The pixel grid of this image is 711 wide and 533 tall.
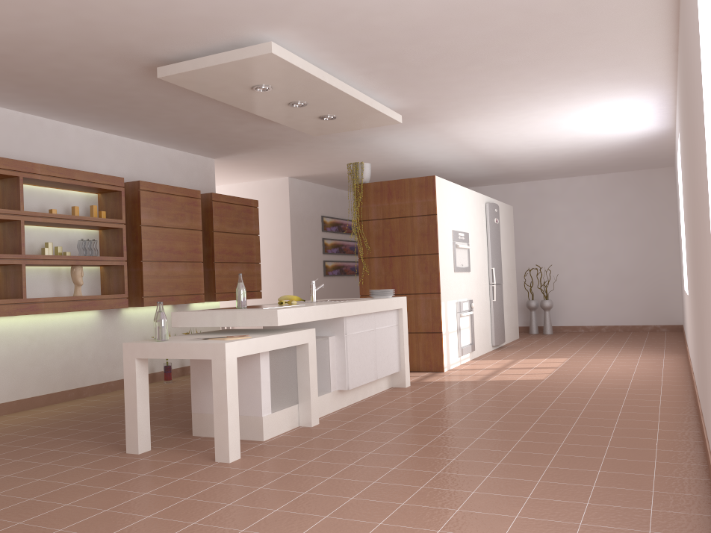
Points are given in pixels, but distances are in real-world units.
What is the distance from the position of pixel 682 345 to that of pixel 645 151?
254 cm

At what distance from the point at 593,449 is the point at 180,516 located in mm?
2146

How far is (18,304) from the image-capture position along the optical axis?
5.08m

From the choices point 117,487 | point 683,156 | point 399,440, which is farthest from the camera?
point 683,156

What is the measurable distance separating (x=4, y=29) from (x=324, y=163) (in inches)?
195

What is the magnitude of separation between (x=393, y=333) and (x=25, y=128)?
141 inches

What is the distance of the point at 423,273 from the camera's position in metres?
6.78

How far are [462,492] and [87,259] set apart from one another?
405 centimetres

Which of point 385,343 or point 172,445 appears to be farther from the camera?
point 385,343

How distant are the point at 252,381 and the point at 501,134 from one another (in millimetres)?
4459

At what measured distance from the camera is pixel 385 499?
9.36ft

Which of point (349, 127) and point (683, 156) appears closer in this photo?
point (683, 156)

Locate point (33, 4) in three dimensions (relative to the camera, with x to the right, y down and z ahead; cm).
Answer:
(-172, -140, 354)

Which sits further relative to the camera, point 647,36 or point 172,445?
point 647,36

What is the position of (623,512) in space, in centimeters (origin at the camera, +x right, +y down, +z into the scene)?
(105, 96, 258)

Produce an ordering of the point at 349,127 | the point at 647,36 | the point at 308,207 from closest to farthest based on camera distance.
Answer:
1. the point at 647,36
2. the point at 349,127
3. the point at 308,207

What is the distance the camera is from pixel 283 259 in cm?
951

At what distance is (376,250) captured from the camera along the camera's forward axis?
23.0 feet

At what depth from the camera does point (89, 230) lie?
20.0 feet

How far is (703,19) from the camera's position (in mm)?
2171

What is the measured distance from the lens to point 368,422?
4456 mm

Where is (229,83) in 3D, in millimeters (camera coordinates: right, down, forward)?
(-871, -1270, 4584)

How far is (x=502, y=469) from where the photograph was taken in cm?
322
